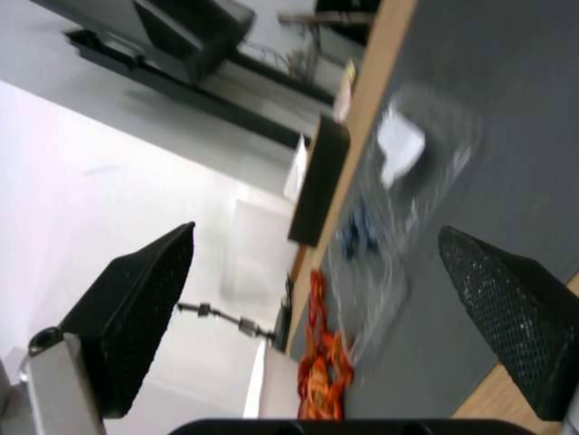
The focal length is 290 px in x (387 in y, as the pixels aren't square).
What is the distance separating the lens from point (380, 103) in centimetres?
48.9

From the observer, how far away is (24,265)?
102.2cm

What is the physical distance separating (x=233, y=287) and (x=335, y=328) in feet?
2.021

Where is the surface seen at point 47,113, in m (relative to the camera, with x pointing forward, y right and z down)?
(0.788, -0.660, -0.216)

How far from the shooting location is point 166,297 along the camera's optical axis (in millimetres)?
97

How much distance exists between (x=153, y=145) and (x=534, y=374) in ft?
2.898

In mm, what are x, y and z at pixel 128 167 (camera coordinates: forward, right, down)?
(840, -469, -113)

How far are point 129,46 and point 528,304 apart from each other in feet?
2.829

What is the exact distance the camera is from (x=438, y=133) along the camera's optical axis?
28.9 centimetres

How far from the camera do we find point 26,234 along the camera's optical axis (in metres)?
0.964

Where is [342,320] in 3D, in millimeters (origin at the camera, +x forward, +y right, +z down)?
(438, 78, 114)

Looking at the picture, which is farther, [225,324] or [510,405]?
[225,324]

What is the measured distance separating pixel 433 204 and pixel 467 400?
0.433ft

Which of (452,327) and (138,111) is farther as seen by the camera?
(138,111)

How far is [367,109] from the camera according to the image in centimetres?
56.8

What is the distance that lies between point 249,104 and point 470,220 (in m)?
0.900

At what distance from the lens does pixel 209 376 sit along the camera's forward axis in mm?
1219

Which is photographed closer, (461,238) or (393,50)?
(461,238)

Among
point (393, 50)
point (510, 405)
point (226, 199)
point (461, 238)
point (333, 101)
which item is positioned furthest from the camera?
point (333, 101)

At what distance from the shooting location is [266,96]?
46.21 inches

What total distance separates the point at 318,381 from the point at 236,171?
57.3cm

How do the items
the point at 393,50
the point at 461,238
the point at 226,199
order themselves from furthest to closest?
the point at 226,199, the point at 393,50, the point at 461,238

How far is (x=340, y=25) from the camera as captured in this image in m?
2.291
